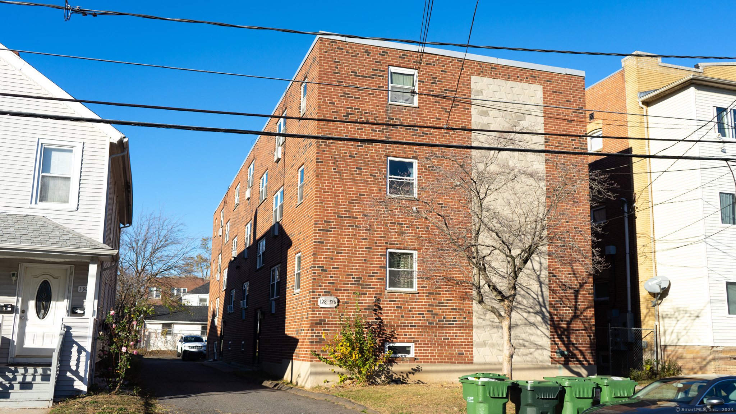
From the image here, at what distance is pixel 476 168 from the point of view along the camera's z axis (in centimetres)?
1692

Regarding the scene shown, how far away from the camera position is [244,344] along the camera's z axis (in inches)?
1088

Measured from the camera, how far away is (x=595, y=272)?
2042cm

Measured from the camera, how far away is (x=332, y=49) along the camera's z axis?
18.5m

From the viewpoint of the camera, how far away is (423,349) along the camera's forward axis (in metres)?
17.5

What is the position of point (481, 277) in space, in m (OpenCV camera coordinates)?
(3.35, 2.08, 17.72)

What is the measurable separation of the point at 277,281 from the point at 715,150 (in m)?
17.0

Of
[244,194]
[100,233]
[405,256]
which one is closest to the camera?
[100,233]

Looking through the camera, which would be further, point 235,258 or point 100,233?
point 235,258

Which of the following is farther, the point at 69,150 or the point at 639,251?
the point at 639,251

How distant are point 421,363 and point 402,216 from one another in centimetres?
434

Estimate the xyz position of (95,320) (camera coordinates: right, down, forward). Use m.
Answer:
(-6.44, 2.67, 14.21)

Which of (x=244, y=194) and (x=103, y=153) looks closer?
(x=103, y=153)

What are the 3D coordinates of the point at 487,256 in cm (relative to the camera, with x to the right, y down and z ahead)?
(324, 133, 1633)

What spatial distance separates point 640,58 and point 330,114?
1425 cm

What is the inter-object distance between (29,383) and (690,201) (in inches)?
840

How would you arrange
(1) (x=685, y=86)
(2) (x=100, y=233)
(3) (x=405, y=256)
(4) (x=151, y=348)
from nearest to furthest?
1. (2) (x=100, y=233)
2. (3) (x=405, y=256)
3. (1) (x=685, y=86)
4. (4) (x=151, y=348)

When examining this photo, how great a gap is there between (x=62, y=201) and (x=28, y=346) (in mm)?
3607

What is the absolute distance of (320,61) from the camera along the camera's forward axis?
1839 centimetres

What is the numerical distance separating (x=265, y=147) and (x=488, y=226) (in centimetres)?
1502

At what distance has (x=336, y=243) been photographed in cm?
1761

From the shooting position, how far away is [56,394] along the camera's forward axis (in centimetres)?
1327

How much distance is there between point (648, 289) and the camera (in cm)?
2220
